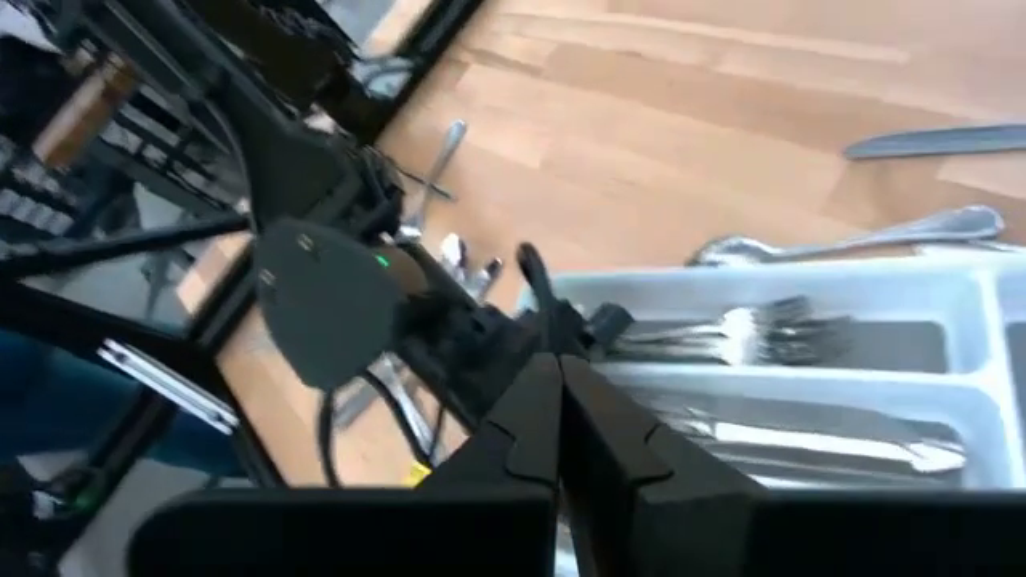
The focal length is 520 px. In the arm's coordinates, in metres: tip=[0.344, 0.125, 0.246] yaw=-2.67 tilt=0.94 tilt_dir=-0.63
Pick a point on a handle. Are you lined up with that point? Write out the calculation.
Handle: pixel (970, 223)
Going straight down, the gripper lands at: (755, 480)
Gap right in the image ~ 0.142 m
Gap up in the image ~ 0.136 m
Image right, in the arm's axes = (cos(yaw), sin(yaw)) = (cos(-2.67), sin(-2.67)) = (-0.891, -0.454)
Image up, in the arm's axes = (-sin(yaw), cos(yaw)) = (0.454, -0.891)
Move = gap right * image right + gap up * image up = 0.142 * (-0.891, -0.454) + 0.136 * (0.454, -0.891) = (-0.065, -0.186) m
Target = tip + move = (0.344, 0.125) + (-0.065, -0.186) = (0.279, -0.061) m
Length of the move = sqrt((-0.065)**2 + (-0.186)**2) = 0.197 m
Lined up (within 0.02 m)? 0.197 >= 0.02, so no
